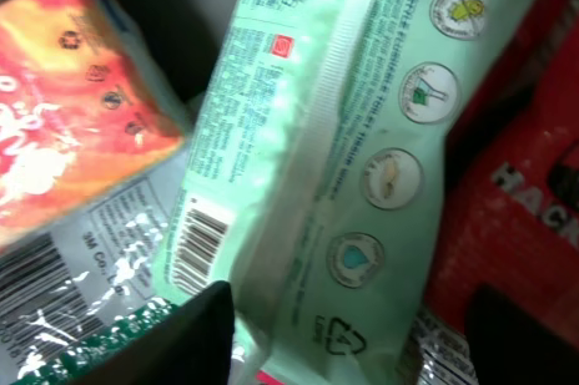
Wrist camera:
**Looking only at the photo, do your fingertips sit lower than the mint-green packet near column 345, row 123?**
Yes.

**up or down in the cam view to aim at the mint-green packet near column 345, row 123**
Up.

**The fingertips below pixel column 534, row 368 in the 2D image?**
No.

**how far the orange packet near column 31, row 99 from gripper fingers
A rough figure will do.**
~4 inches.

